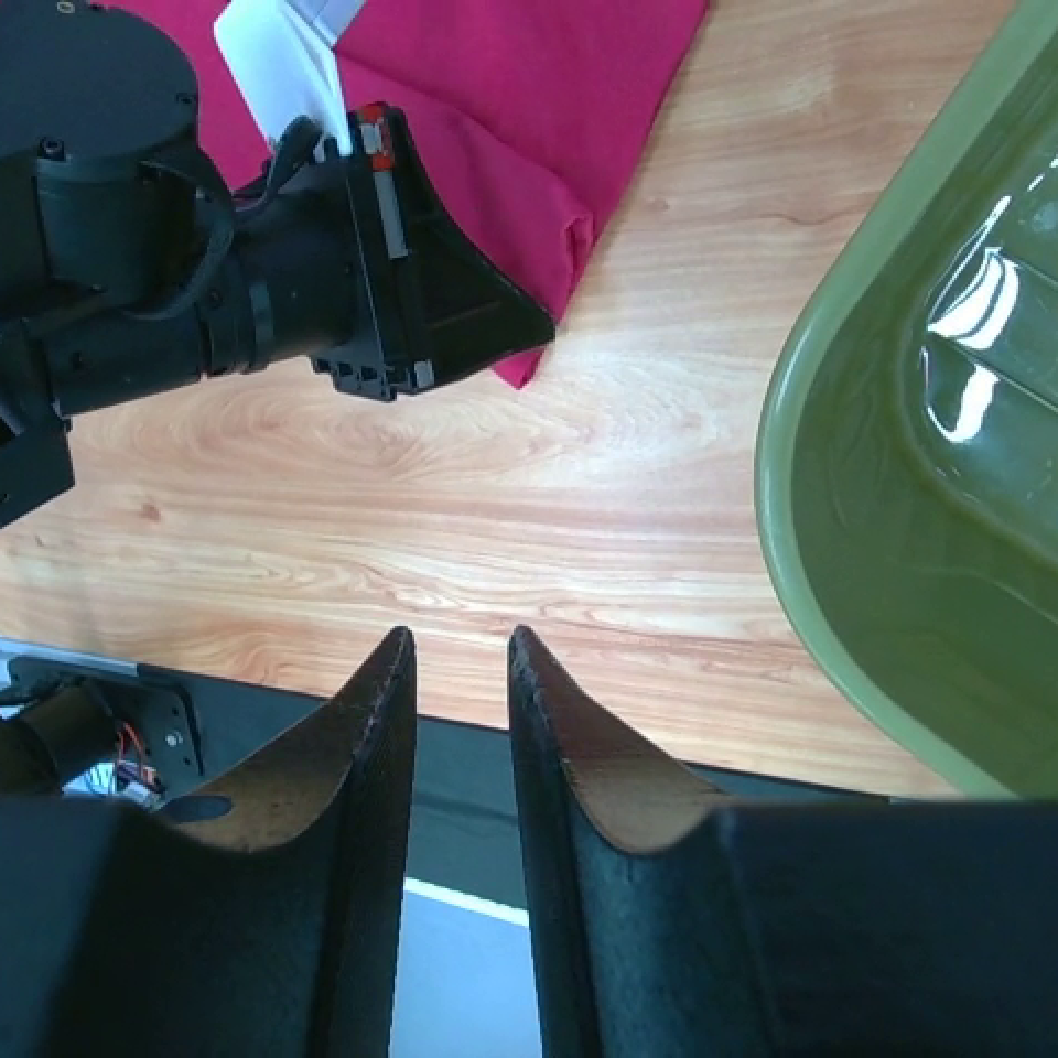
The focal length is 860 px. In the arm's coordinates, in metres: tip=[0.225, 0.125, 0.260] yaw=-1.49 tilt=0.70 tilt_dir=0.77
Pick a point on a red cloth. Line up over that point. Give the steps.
Red cloth: at (530, 98)
Spot straight below the gripper: (751, 398)
Gap right in the image ~ -0.101 m
Gap up in the image ~ 0.119 m
Image right, in the arm's axes = (cos(yaw), sin(yaw)) = (cos(-1.49), sin(-1.49)) = (0.081, -0.997)
Image up, in the arm's axes = (-sin(yaw), cos(yaw)) = (0.997, 0.081)
Move = gap right * image right + gap up * image up = -0.101 * (0.081, -0.997) + 0.119 * (0.997, 0.081) = (0.110, 0.110) m
New position = tip + move = (0.225, 0.125) + (0.110, 0.110) = (0.335, 0.235) m
Length of the move = sqrt(0.110**2 + 0.110**2) = 0.156 m
Lined up before the move (within 0.02 m)? 0.156 >= 0.02, so no
